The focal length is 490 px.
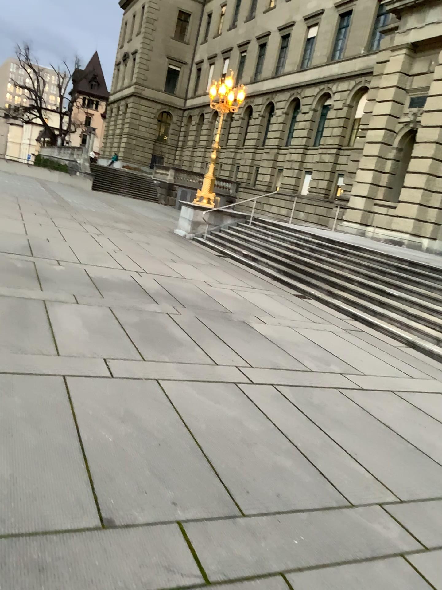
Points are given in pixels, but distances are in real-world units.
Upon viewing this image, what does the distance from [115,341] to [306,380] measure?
1939 mm

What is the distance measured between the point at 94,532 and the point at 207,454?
100cm

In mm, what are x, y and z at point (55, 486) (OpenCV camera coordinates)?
(-828, 991, 2453)

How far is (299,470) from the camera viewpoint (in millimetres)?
3154

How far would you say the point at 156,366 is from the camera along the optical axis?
4.38 meters

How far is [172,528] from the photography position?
92.4 inches

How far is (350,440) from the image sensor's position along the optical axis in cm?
378

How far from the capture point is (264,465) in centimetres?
311

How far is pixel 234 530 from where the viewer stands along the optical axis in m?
2.43

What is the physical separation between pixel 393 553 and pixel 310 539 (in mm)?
445

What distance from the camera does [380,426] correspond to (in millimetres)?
4195

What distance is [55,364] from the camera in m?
3.89

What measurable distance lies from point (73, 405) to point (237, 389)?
1515 millimetres

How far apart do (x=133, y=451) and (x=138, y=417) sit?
45cm

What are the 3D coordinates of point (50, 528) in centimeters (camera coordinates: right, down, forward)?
(-75, 106, 217)

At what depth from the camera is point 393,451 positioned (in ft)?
12.4

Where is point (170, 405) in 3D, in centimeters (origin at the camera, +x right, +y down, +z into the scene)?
(-37, 88, 366)
